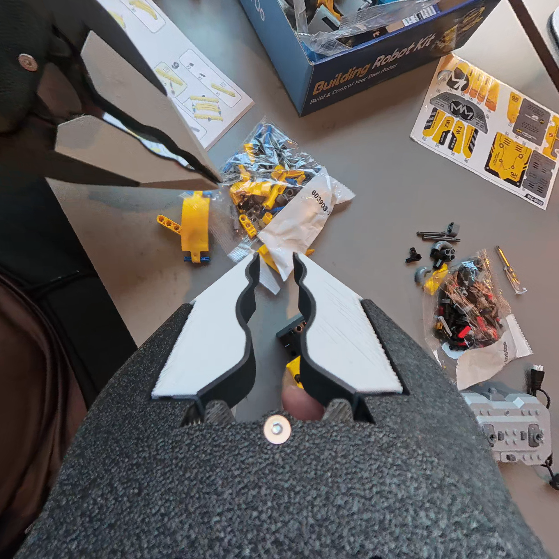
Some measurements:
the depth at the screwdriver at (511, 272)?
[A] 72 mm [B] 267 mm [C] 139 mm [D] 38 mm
[B] 267 mm
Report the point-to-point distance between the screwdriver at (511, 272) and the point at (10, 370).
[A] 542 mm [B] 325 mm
[A] 542 mm
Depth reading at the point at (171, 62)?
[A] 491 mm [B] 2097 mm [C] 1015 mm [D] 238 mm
[D] 238 mm
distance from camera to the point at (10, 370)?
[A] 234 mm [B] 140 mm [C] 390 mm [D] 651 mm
[A] 234 mm
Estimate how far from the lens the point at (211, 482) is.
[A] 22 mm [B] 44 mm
[B] 44 mm
